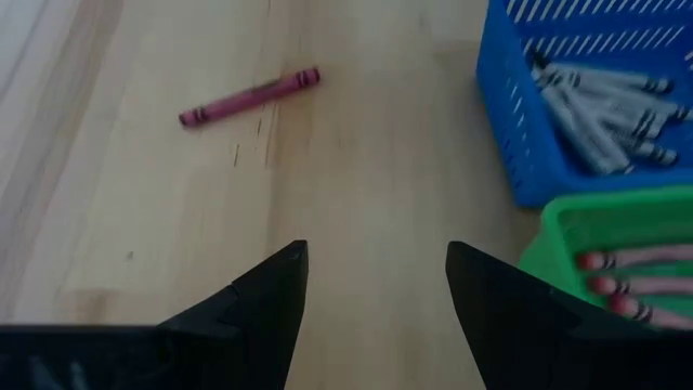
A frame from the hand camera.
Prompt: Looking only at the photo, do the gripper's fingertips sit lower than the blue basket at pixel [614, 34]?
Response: Yes.

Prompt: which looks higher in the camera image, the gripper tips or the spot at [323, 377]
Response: In the camera image, the gripper tips appear higher than the spot at [323, 377].

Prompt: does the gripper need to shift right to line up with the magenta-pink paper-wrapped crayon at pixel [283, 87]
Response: No.

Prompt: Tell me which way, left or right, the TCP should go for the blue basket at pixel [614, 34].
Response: My answer: right.

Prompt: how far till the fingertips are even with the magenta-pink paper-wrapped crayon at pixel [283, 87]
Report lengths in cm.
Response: 11.6 centimetres ahead.

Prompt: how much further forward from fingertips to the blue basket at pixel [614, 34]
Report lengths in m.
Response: I'd say 0.122 metres.

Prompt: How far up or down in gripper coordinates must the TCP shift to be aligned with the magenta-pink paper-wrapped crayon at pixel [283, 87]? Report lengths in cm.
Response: You'd move 4.7 centimetres up.

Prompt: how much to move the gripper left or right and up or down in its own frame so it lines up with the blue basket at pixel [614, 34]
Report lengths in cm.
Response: Move the gripper 14.1 centimetres right and 7.6 centimetres up.

